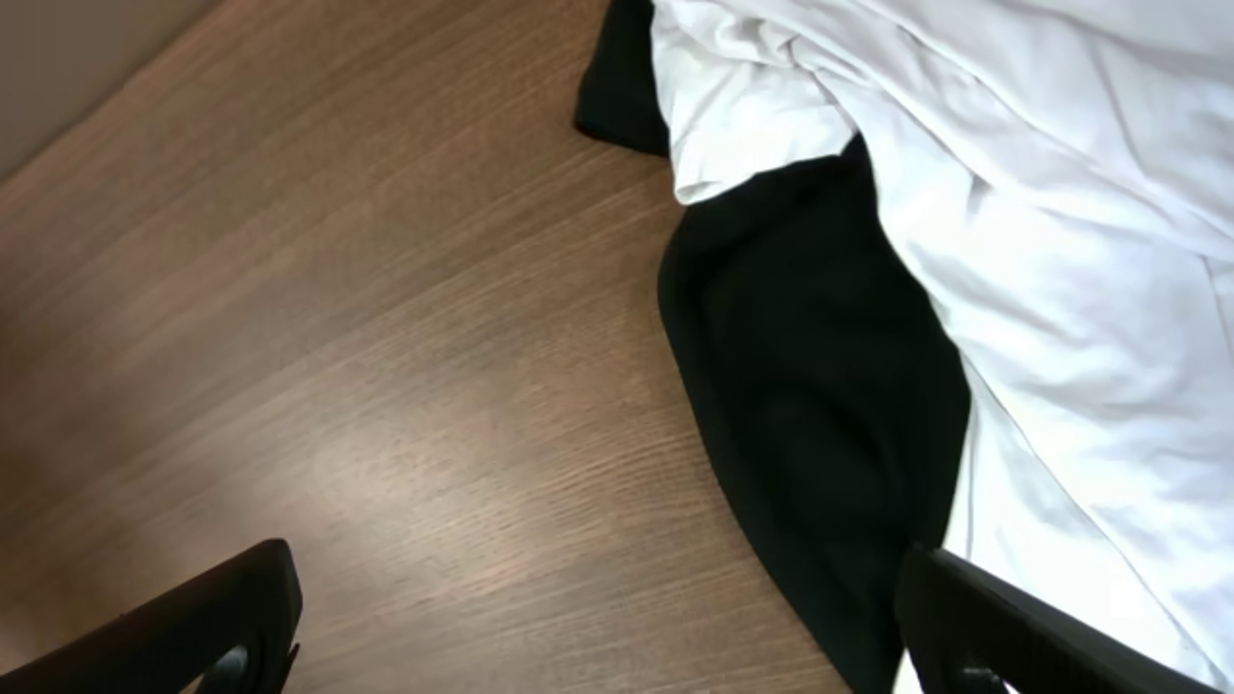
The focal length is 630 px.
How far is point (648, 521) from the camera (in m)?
0.276
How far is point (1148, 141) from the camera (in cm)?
21.0
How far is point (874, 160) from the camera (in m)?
0.220
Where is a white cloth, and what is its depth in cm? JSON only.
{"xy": [1038, 108], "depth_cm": 21.5}
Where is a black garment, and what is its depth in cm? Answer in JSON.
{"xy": [816, 355], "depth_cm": 24.4}
